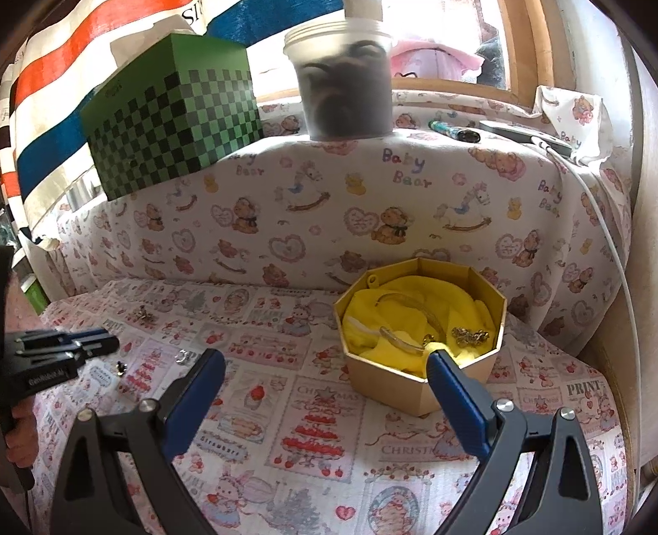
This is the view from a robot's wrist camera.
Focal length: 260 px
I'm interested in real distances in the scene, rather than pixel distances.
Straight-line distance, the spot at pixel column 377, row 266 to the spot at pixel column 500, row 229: 11.4 centimetres.
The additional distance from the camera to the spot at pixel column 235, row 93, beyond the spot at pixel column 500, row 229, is 3.6 centimetres.
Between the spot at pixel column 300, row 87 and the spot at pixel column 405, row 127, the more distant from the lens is the spot at pixel column 405, row 127.
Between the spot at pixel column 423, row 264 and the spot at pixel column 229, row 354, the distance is 18.3 centimetres.
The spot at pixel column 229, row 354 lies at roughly 19.7 centimetres from the camera.
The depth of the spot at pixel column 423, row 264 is 21.2 centimetres.
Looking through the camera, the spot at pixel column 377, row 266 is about 22.7 centimetres away.
